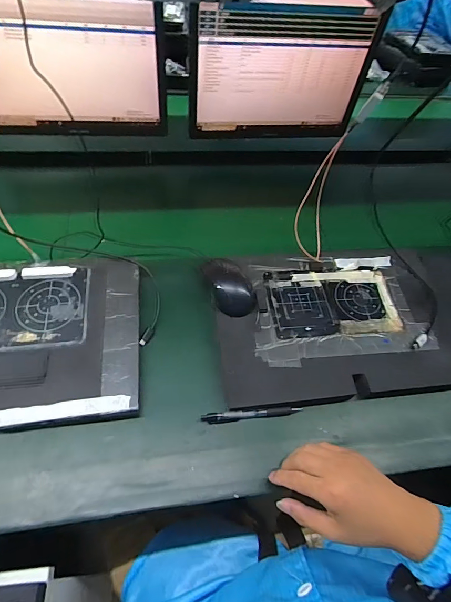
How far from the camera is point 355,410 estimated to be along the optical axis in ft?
1.703

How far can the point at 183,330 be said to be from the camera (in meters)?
0.570

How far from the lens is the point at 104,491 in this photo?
1.462 ft

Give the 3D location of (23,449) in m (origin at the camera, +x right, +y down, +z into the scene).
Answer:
(-0.255, 0.187, 0.462)

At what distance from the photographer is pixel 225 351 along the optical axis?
0.544 meters

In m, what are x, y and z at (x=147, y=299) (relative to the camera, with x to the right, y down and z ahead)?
(-0.125, -0.002, 0.585)

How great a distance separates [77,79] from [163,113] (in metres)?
0.169

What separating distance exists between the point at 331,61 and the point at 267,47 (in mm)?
130

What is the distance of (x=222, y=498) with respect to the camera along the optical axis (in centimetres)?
45.2

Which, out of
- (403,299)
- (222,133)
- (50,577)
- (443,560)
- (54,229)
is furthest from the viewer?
(222,133)

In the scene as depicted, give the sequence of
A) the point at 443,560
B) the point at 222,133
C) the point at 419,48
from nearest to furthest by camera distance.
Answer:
the point at 443,560 → the point at 222,133 → the point at 419,48

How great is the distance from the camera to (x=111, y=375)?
1.629ft

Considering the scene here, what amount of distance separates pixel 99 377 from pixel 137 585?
0.341 metres

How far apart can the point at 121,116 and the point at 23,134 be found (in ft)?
0.648

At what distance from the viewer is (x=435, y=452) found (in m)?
0.497

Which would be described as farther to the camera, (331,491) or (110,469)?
(110,469)

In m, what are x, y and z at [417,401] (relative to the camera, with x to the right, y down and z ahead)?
(0.275, 0.144, 0.523)

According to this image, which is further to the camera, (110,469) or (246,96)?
(246,96)

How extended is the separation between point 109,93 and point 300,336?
59.1 centimetres

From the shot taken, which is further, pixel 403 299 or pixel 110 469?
pixel 403 299

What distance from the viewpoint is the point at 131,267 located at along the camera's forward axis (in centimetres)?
59.8

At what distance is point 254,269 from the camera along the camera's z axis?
62.3 cm

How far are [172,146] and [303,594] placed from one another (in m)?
0.814
